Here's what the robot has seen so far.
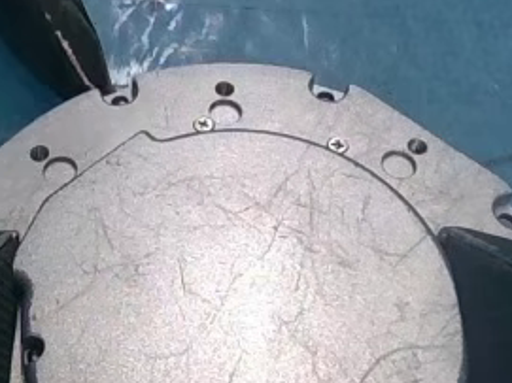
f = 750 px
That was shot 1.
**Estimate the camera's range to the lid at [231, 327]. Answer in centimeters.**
The camera is 9.3 cm from the lid at [231, 327].

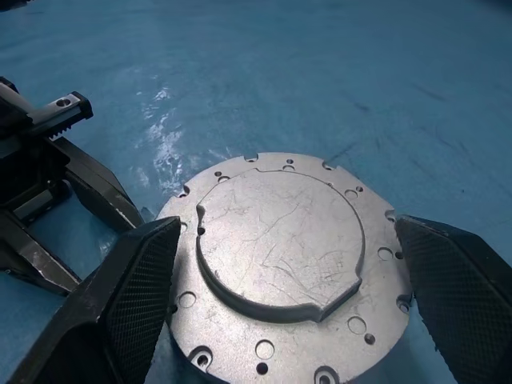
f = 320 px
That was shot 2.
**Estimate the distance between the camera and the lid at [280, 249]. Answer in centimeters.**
It's roughly 9.8 cm from the lens.

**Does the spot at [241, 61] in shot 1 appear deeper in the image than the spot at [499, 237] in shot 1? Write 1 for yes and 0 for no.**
1

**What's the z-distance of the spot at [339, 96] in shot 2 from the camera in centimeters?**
I'd estimate 24.6 cm.

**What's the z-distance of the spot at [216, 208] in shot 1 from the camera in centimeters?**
Roughly 10.3 cm.

